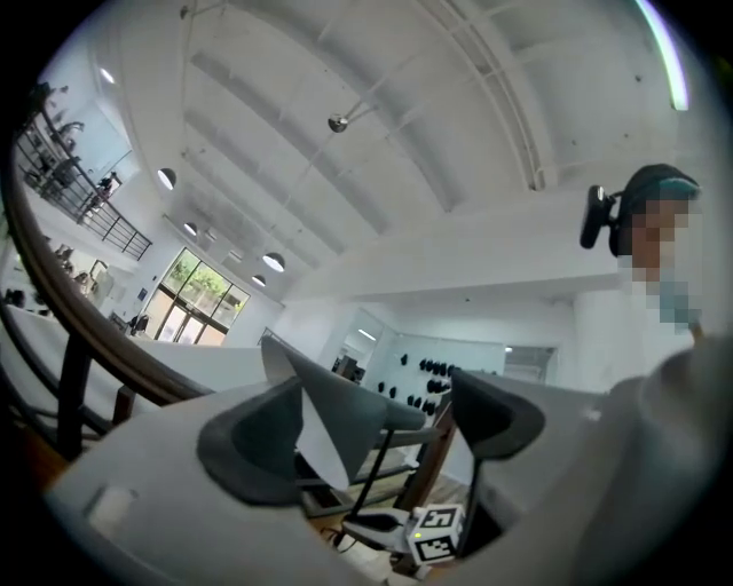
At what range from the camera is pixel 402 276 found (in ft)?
7.248

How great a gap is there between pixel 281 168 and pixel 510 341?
5.414 metres

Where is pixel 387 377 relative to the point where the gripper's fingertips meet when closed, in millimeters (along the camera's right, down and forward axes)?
(343, 1859, 3507)

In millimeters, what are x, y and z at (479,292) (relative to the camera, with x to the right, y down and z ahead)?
(1011, 9, 1482)

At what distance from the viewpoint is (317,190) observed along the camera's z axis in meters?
3.100

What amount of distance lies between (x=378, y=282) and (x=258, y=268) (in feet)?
17.291

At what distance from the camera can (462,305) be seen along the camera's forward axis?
345.7 centimetres

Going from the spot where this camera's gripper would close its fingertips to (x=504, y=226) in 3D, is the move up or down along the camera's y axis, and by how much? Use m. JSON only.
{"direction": "up", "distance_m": 0.763}

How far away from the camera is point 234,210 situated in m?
4.247

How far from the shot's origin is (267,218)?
417.1 cm

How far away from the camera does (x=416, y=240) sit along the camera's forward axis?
2.526 meters

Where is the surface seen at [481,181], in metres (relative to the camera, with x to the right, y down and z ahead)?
(1.493, -1.505, 1.895)

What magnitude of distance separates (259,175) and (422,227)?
148.62 inches

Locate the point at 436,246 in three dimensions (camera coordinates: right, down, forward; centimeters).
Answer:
(83.8, -58.0, 212.1)

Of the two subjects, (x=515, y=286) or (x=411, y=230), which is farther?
(x=411, y=230)

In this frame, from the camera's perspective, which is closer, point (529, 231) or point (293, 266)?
point (529, 231)

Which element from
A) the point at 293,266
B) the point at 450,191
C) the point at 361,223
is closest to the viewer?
the point at 450,191

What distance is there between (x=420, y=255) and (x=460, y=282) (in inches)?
31.61

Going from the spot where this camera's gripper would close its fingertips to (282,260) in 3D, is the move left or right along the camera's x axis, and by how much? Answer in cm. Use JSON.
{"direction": "left", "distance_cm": 187.6}

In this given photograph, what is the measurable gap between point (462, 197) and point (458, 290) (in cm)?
161.3

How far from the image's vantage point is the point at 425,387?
2.934 meters

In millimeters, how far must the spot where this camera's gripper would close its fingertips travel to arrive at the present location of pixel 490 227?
2196

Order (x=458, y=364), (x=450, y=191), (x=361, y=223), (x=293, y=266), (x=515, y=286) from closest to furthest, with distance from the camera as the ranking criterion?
(x=515, y=286) < (x=450, y=191) < (x=458, y=364) < (x=361, y=223) < (x=293, y=266)

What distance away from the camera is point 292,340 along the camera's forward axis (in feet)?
13.017

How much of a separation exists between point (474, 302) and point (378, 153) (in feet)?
10.591

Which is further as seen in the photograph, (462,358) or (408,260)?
(462,358)

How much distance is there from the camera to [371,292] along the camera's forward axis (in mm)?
2465
